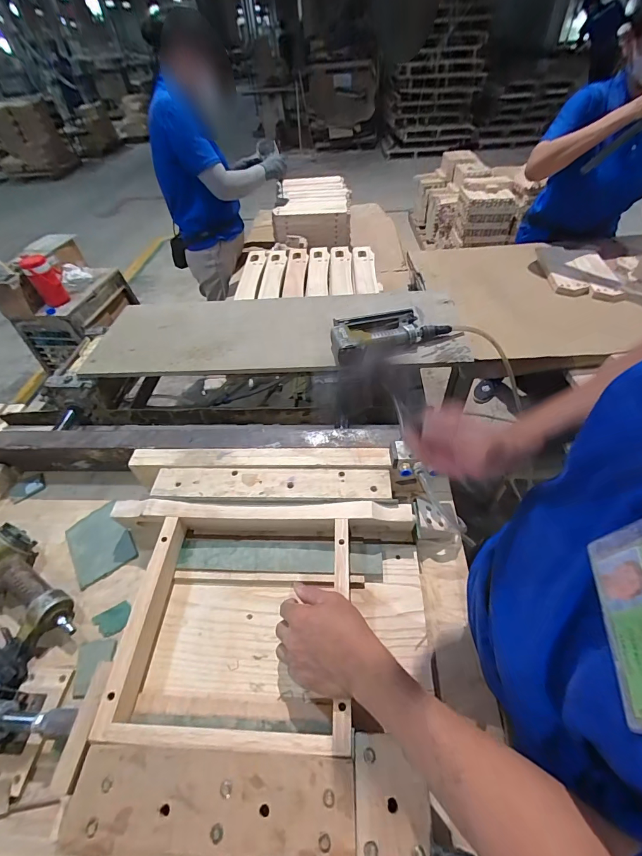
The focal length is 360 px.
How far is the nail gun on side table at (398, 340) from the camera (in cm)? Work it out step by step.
Edge pixels: (331, 350), (451, 326)
Physical size ≈ 25.8 cm
Size in the image = √((451 - 331)² + (350 - 326)²) = 122 px
Depth = focal length × physical size / size in the image = 360 × 25.8 / 122 = 76.1 cm
